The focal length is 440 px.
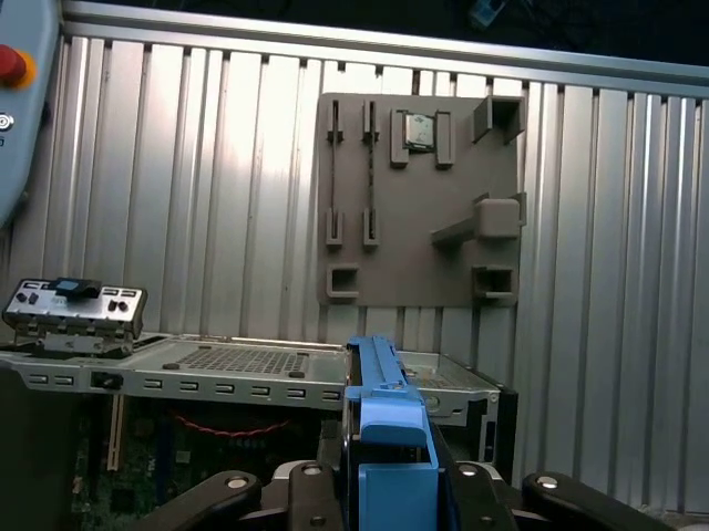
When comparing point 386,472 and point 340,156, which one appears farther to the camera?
point 340,156

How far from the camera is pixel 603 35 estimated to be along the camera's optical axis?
1334 mm

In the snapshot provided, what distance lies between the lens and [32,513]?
0.35 m

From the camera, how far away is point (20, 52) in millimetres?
401

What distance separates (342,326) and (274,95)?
24.8cm

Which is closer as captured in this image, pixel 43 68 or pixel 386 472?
pixel 386 472

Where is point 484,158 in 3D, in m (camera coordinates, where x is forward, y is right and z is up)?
(0.454, 0.135, 0.117)

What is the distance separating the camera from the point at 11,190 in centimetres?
39.9

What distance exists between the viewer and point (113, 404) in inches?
15.81

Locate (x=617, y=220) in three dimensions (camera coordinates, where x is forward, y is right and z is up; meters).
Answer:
(0.468, 0.283, 0.055)

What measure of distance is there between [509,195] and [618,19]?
51.25 inches

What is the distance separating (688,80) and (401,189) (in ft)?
1.14

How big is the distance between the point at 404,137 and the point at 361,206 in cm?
8.1

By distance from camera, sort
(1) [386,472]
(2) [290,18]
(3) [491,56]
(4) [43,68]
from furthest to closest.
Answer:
(2) [290,18] → (3) [491,56] → (4) [43,68] → (1) [386,472]

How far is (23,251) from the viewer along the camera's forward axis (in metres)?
0.43

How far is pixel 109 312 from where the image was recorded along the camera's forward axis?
0.30 m

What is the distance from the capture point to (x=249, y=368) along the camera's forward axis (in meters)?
0.30

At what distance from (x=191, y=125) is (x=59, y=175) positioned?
0.14m

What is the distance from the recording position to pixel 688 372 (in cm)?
46.7

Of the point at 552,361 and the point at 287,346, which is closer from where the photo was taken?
the point at 287,346

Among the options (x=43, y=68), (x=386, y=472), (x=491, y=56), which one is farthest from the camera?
(x=491, y=56)

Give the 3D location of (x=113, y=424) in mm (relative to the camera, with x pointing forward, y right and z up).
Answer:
(400, -222, -141)

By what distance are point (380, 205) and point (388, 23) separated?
1.07 metres
